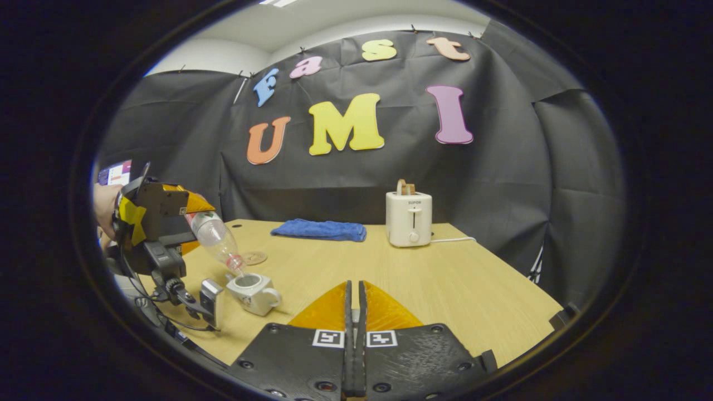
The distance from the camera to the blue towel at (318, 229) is 64 cm.
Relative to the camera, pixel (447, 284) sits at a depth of 27 cm.
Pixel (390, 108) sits 64 cm from the camera.
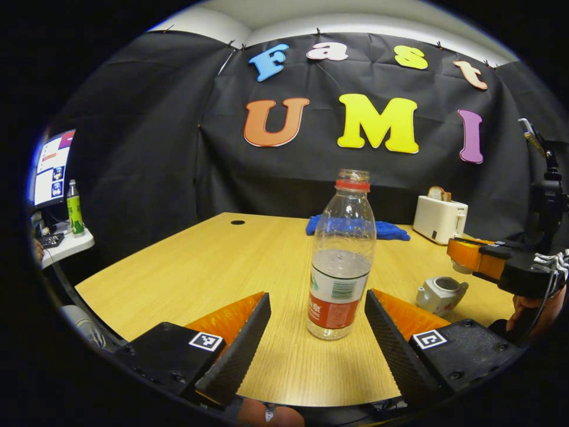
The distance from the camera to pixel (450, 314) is 16 cm.
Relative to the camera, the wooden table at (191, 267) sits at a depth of 33 cm.
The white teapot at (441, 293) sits 16 cm from the camera.
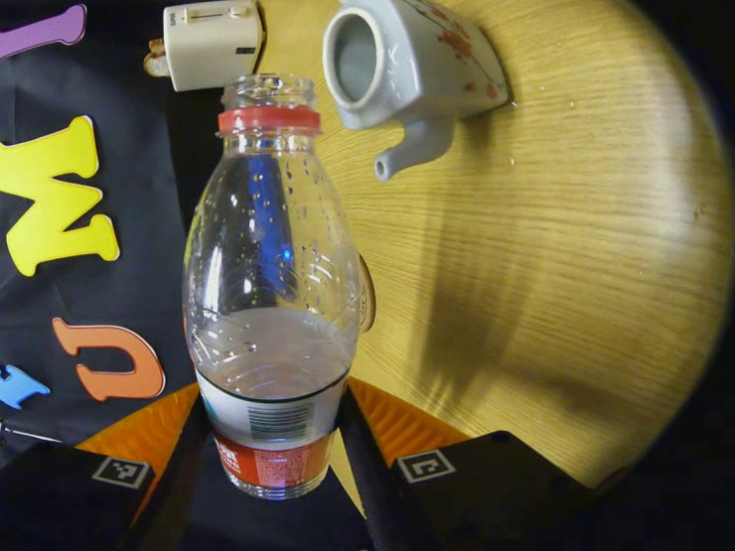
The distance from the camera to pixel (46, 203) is 39 cm.
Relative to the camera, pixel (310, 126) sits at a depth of 8 cm.
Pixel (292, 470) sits 11 cm from the camera.
